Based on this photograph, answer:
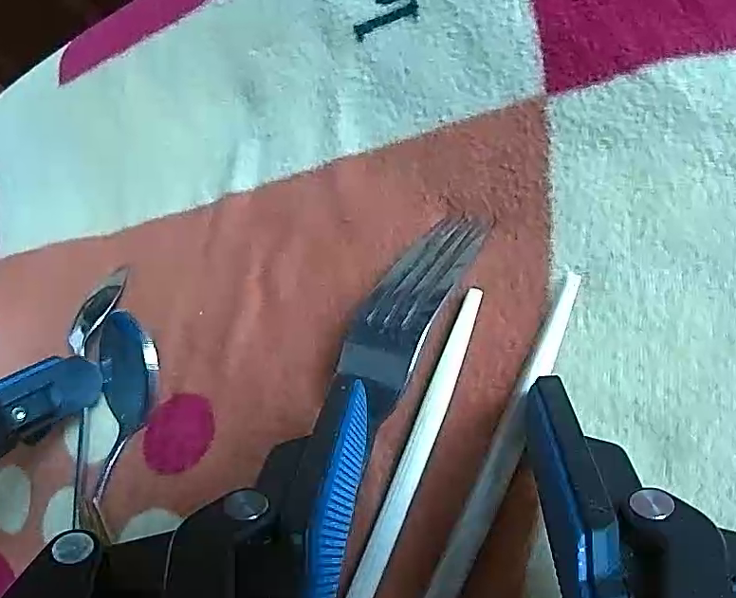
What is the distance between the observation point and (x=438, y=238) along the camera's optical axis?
6.33 inches

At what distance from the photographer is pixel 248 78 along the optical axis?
8.23 inches

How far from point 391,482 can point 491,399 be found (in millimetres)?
32

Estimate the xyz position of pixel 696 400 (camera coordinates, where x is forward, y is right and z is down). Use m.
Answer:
(0.110, 0.070, 0.023)

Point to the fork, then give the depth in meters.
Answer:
[408,323], 0.149 meters

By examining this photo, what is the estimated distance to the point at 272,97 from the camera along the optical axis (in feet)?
0.671

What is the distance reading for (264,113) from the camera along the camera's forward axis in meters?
0.208

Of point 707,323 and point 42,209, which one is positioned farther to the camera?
point 42,209

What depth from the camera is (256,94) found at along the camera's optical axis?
20.8 cm

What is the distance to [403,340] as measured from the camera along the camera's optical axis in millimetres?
147

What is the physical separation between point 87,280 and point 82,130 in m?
0.078

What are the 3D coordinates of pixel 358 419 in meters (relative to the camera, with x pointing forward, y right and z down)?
(0.122, -0.002, 0.025)

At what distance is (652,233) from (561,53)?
0.193 feet

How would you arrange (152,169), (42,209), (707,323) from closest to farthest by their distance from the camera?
(707,323) → (152,169) → (42,209)

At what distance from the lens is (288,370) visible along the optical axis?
17.0cm

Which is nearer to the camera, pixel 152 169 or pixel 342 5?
pixel 342 5

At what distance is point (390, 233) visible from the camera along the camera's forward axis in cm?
17.1

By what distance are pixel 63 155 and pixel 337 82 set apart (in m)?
0.174
